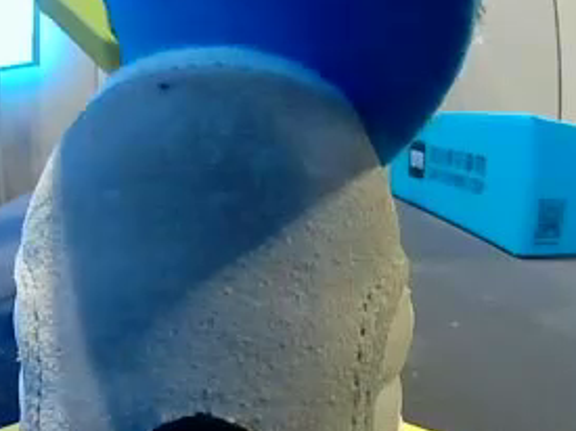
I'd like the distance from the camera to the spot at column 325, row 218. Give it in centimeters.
The depth is 6.3 cm.
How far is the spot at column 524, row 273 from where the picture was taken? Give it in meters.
It's 0.359 m away.
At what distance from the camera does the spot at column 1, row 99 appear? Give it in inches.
64.7 in from the camera.
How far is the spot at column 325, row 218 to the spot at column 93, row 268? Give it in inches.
Roughly 1.3 in in a straight line.
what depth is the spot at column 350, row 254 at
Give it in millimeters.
64 mm or so.
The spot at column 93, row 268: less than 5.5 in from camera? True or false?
True
